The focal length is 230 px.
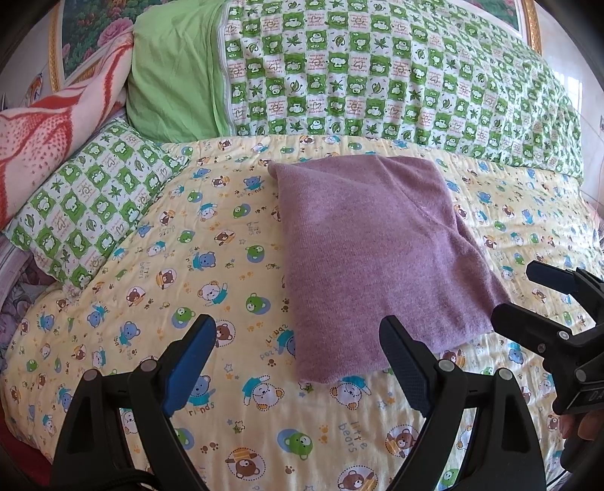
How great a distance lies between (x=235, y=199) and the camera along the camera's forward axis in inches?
13.23

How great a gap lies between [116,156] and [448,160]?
641mm

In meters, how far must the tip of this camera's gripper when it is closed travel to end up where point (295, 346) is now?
0.07

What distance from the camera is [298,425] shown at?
5.86 inches

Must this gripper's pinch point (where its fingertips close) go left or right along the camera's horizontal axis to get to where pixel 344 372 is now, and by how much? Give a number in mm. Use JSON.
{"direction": "right", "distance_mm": 35}

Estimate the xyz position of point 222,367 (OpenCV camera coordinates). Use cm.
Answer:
(-6.8, 10.4, 18.7)

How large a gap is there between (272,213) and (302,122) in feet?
0.75

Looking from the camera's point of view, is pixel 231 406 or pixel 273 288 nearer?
pixel 231 406

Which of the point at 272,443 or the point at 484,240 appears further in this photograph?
the point at 484,240

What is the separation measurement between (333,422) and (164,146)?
0.56 metres

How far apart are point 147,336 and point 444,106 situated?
616 millimetres

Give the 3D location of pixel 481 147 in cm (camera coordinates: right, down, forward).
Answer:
(42.3, -24.3, 36.9)

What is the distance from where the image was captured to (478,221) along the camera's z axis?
30.3 centimetres

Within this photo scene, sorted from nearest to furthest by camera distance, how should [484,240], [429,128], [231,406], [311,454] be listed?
[311,454]
[231,406]
[484,240]
[429,128]

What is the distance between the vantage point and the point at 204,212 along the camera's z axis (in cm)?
32.8

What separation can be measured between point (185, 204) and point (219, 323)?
0.21m

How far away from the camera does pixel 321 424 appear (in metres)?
0.15

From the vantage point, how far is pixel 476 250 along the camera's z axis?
0.20 meters

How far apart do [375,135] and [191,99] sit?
1.276 feet

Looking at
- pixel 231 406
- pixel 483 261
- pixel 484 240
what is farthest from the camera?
pixel 484 240

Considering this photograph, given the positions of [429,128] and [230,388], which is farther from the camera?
[429,128]

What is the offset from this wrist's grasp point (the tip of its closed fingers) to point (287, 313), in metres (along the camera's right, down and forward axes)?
(-0.009, 0.025, 0.096)

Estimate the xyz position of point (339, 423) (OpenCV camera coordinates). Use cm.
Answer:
(3.4, 13.5, 14.7)

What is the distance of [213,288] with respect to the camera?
248 millimetres

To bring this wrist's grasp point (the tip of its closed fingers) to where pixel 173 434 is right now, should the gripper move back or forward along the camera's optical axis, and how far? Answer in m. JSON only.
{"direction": "back", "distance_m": 0.089}

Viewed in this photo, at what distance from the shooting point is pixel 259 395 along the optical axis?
168 millimetres

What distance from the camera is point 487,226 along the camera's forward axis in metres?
0.30
